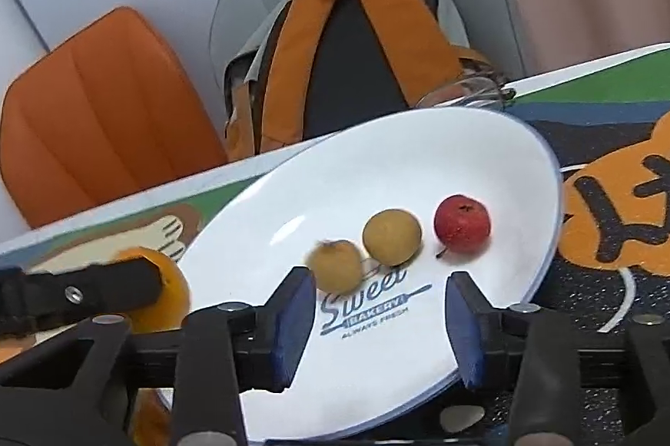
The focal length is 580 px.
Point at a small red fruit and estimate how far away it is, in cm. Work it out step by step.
Location: (462, 223)
Endpoints: (462, 194), (462, 256)
Size in the image = 256 - 194 = 62 px
Actual size ≈ 2.7 cm
Distance = focal length × actual size / size in the image = 580 × 2.7 / 62 = 25.3 cm
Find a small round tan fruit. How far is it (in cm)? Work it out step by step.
Location: (393, 237)
Endpoints: (364, 247), (422, 228)
Size in the image = √((422 - 364)² + (247 - 228)²) = 61 px
Actual size ≈ 2.8 cm
Distance = focal length × actual size / size in the image = 580 × 2.8 / 61 = 26.6 cm
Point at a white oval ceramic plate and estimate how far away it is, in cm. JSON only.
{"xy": [499, 145], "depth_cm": 27.0}
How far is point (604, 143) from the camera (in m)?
0.29
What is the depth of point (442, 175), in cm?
29.6
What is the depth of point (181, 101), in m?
1.02
